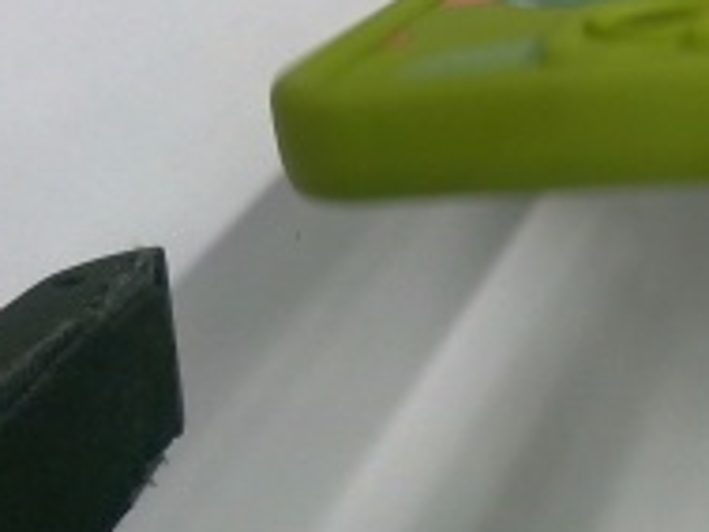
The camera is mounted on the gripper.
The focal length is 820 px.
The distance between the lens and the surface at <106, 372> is 0.080 m.
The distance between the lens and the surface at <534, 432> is 0.196 m.
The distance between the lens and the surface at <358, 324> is 0.212 m.
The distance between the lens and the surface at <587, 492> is 0.189 m.
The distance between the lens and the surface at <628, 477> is 0.190 m.
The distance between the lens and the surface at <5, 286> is 0.221 m.
